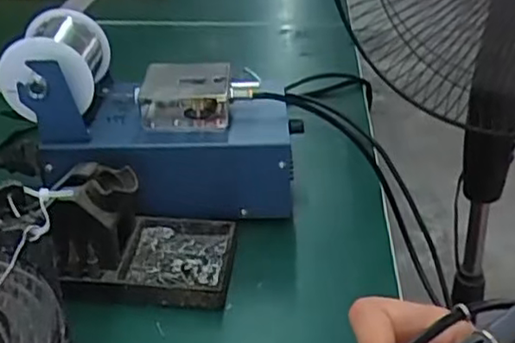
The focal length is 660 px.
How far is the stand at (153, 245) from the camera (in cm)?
43.5
